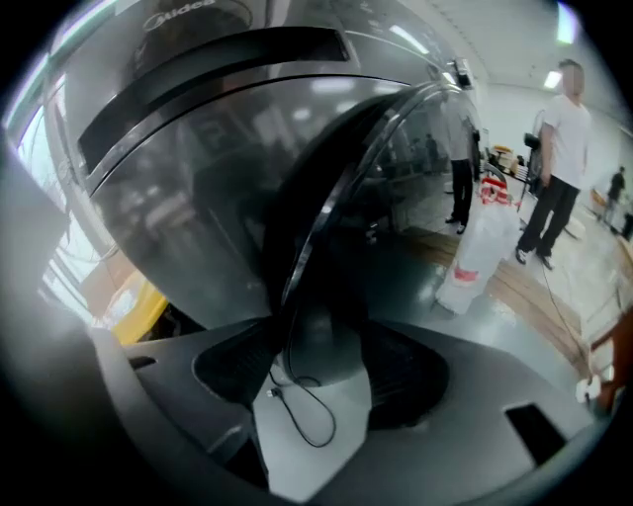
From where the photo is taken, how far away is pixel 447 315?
0.529m

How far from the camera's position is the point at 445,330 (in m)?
0.497

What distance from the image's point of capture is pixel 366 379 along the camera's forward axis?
0.458 m

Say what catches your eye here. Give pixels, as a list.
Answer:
- door (331, 222)
- white bag (477, 251)
- person (554, 168)

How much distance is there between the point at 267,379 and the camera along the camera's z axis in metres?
0.513
